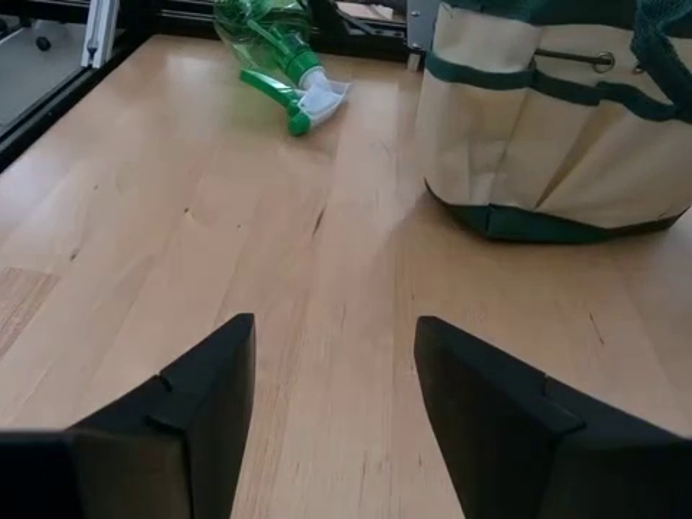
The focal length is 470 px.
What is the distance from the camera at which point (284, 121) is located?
397 mm

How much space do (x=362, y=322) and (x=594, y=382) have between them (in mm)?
119

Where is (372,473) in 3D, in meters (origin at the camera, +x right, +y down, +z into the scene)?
(0.011, 0.089, 0.197)

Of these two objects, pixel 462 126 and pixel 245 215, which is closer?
pixel 462 126

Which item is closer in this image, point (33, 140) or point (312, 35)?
point (33, 140)

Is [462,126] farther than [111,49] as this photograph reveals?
No

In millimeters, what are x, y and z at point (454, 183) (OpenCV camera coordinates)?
(66, -47, 295)

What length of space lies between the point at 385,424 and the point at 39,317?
0.182 m

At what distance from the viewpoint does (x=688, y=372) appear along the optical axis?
26.0 cm

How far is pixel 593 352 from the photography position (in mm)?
262

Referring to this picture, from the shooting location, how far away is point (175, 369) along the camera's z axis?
0.075m

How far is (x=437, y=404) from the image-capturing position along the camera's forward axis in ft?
0.313

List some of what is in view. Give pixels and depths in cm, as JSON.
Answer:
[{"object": "spray bottle", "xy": [271, 51], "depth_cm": 42.5}, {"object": "bag", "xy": [574, 130], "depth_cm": 26.5}]

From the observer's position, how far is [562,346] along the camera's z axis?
0.857ft

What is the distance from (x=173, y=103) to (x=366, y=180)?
0.194 m

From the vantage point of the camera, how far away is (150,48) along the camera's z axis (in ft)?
1.576

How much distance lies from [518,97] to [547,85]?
1.4 cm

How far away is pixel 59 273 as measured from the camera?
0.819ft
